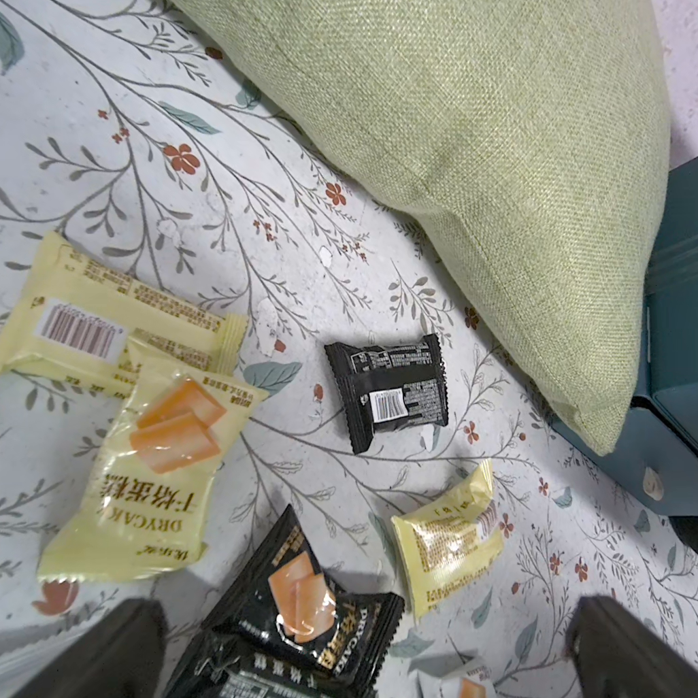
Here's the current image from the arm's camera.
To slide the yellow crinkly packet at (133, 535) until it touches the black packet at (391, 381), which way, left or right, must the yellow crinkly packet at (133, 535) be pushed as seen in the image?
right
Viewing this image upside down (turned, not mirrored), which side of the black packet at (391, 381) is the yellow crinkly packet at (133, 535) on, right or left?
right
If both were the same real size, which would look bigger in the photo: the yellow crinkly packet at (133, 535) or the black packet at (391, 381)?
the yellow crinkly packet
Which would a lidar pulse from the camera bounce back from later: the black packet at (391, 381) or the yellow crinkly packet at (133, 535)?
the black packet
